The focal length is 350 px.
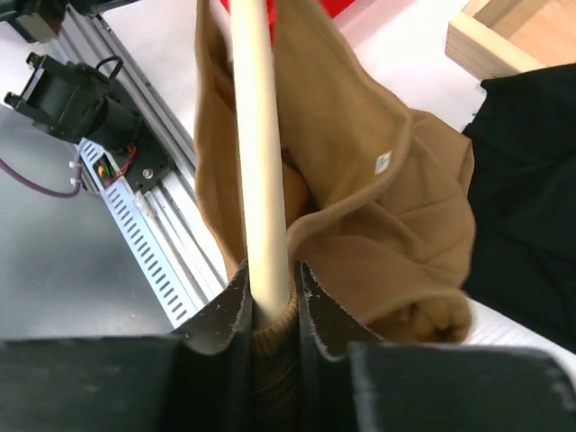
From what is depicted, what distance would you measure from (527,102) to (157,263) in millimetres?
437

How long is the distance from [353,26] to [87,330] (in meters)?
0.52

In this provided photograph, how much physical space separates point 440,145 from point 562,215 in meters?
0.12

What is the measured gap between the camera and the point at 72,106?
0.38m

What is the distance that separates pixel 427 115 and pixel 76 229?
0.50 meters

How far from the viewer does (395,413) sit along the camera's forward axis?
0.106 ft

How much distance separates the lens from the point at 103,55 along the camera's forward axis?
558 millimetres

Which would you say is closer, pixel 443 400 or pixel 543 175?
pixel 443 400

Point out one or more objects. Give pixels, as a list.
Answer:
- thin cream-white curved plastic hanger (256, 135)

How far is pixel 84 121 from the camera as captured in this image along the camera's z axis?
400 mm

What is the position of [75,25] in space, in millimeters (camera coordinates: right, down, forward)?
(-364, -331, 596)

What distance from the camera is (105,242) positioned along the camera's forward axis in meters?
0.49

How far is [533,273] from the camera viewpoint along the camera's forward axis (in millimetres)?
303

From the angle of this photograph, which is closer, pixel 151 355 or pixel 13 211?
pixel 151 355

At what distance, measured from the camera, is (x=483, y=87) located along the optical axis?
345 millimetres

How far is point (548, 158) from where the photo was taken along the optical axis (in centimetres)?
30.5

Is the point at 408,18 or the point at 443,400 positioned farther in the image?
the point at 408,18

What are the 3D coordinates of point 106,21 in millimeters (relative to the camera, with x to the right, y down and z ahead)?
(-300, -328, 577)
